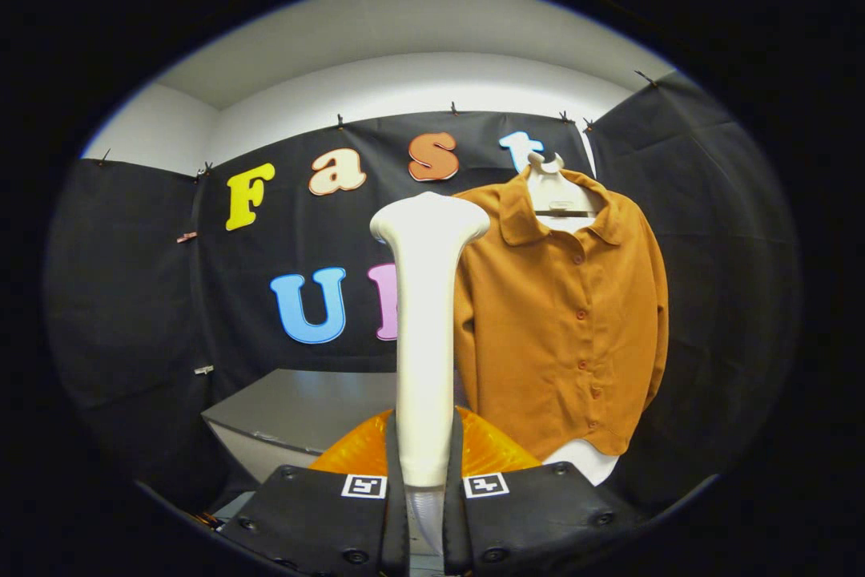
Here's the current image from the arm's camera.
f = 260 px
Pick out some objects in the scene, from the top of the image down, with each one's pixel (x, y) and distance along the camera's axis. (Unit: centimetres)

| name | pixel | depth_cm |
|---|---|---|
| white clothes hanger | [558, 203] | 39.6 |
| black curtain | [295, 230] | 93.7 |
| pink letter | [384, 276] | 97.9 |
| blue letter U | [287, 288] | 95.7 |
| brown button-up shirt | [561, 337] | 40.2 |
| gray box | [285, 417] | 40.6 |

